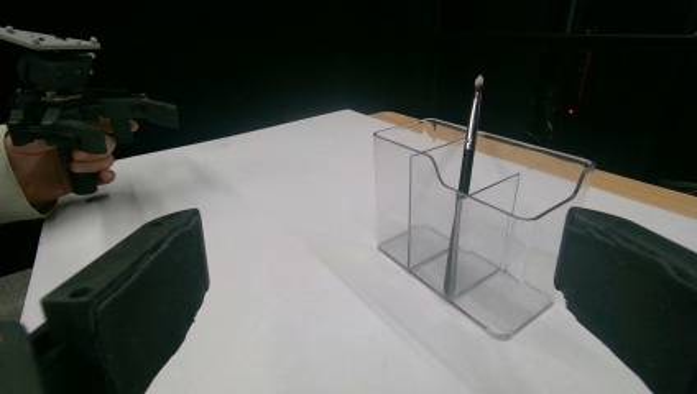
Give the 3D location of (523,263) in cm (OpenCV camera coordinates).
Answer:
(9.2, 3.5, 18.7)

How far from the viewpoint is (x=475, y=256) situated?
8.23 inches

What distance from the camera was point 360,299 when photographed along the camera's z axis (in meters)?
0.26

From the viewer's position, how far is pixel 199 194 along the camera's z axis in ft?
1.37

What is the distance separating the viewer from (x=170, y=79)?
2.812 ft

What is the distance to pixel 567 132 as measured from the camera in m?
1.81

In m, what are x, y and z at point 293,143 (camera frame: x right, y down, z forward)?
(-0.085, -0.083, 0.561)

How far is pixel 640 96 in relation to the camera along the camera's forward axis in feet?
4.50

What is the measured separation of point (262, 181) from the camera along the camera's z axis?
1.455 ft

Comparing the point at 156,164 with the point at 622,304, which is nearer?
the point at 622,304

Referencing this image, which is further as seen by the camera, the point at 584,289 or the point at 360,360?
the point at 360,360

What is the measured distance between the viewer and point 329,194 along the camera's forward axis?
0.40 m

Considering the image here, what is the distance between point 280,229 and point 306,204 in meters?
0.05

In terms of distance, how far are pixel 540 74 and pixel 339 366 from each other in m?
1.75

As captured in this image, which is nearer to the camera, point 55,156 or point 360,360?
point 360,360

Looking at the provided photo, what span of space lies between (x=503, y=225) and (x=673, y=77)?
157.7 centimetres

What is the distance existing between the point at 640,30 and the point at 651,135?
409 millimetres

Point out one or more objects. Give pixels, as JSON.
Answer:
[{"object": "brush", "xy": [462, 191]}]
